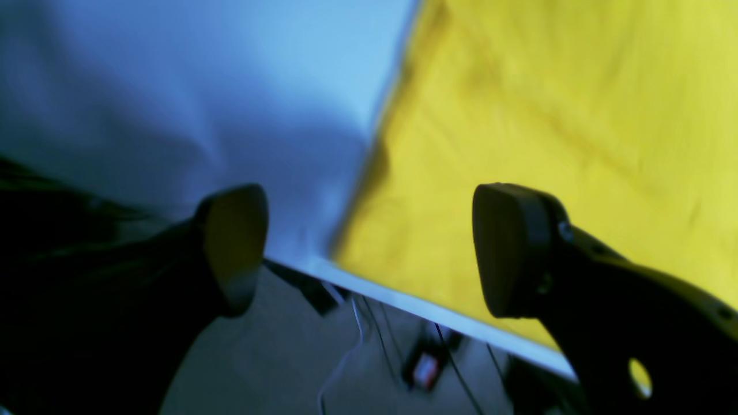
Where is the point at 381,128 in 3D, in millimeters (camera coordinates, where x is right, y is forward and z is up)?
(4, 170, 45)

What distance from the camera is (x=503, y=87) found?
0.545 feet

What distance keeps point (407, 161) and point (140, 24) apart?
15.7 centimetres

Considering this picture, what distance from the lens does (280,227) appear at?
0.181 meters

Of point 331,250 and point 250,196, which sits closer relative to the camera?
point 250,196

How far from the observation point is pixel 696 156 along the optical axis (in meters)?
0.174

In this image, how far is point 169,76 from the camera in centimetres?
16.6

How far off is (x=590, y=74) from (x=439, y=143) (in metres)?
0.087

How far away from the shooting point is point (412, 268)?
0.183m

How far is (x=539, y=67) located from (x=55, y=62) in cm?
25.9

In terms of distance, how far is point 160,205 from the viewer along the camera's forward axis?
181 millimetres

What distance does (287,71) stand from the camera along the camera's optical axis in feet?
0.538

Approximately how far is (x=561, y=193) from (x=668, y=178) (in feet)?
0.206

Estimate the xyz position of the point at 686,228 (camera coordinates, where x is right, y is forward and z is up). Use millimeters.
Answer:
(181, 180, -10)

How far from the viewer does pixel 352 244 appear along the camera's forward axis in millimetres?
182

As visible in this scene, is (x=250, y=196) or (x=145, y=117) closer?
(x=250, y=196)

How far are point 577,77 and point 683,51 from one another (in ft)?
0.195

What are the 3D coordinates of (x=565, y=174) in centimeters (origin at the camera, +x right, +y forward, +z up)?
(10.7, 17.5, 2.1)

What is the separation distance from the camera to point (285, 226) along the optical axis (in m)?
0.181

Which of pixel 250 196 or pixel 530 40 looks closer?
pixel 250 196

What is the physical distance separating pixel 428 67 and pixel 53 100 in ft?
0.674
